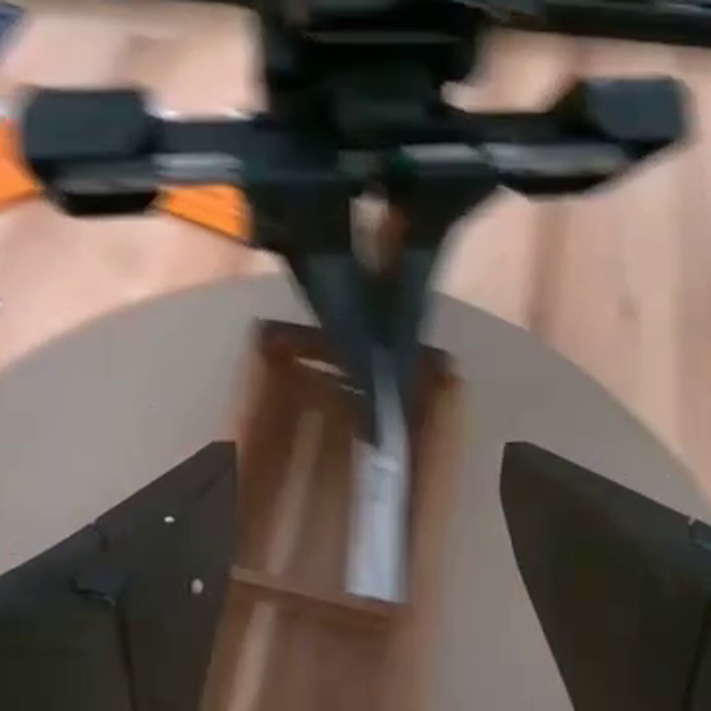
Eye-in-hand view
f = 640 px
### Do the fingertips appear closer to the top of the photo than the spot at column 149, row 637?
Yes.

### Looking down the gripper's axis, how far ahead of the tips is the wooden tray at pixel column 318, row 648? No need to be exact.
The approach-axis offset between the TCP and the wooden tray at pixel column 318, row 648 is 8 cm.

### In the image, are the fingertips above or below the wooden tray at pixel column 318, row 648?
The fingertips appear above the wooden tray at pixel column 318, row 648 in the image.

